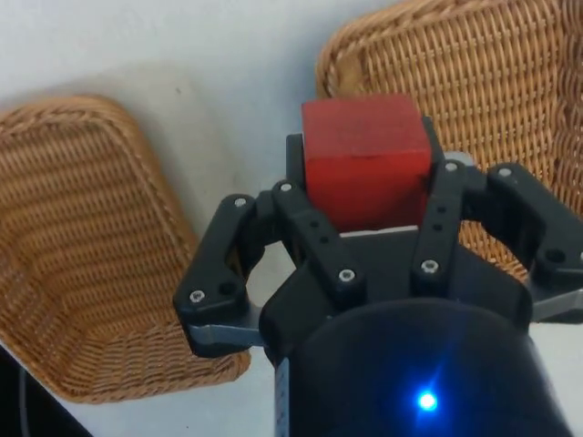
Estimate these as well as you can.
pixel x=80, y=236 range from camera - 0.47 m
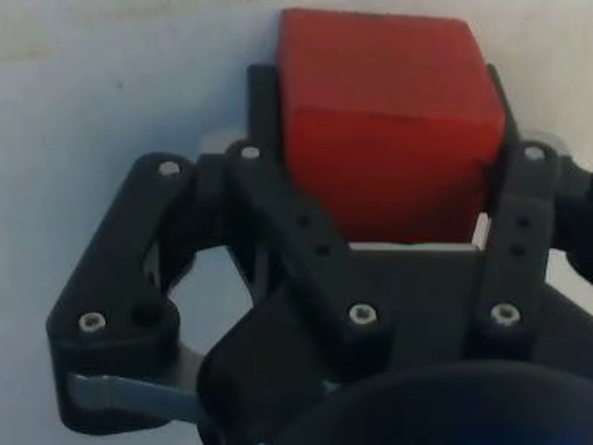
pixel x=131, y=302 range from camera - 0.16 m
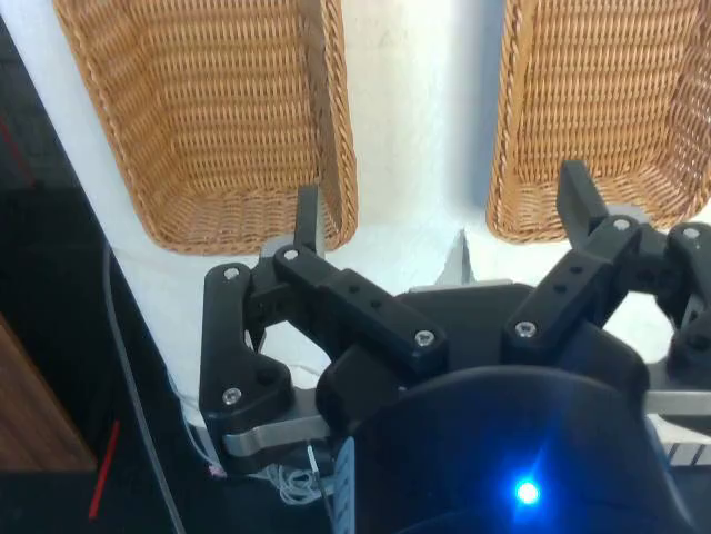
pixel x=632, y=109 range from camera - 0.59 m
